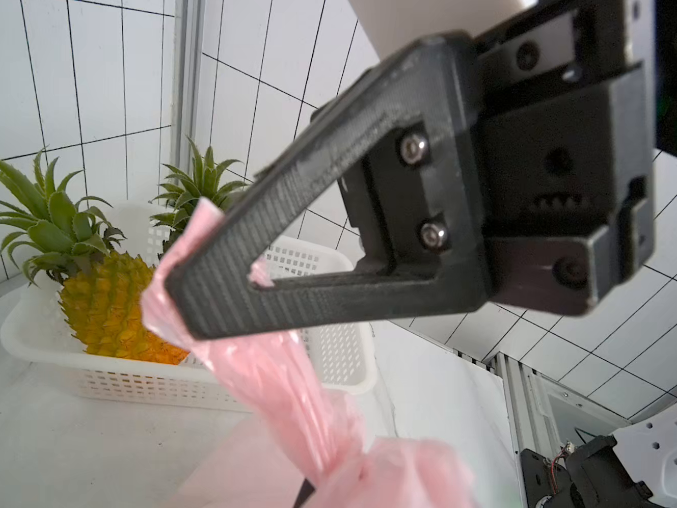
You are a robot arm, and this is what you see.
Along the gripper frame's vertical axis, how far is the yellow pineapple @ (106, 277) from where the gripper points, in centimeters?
Move the gripper 5.1 centimeters down.
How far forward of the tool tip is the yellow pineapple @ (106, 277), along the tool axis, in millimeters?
Around 228 millimeters forward.
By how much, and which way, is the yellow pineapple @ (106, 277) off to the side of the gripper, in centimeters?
Should be 20.8 centimeters to the left.
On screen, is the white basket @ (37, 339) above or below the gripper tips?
The white basket @ (37, 339) appears above the gripper tips in the camera image.
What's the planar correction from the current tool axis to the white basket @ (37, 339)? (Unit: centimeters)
Move the gripper 25.1 centimeters to the left and 8.4 centimeters down.
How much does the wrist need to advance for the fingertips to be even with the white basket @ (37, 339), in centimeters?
That'd be 18.2 centimeters.
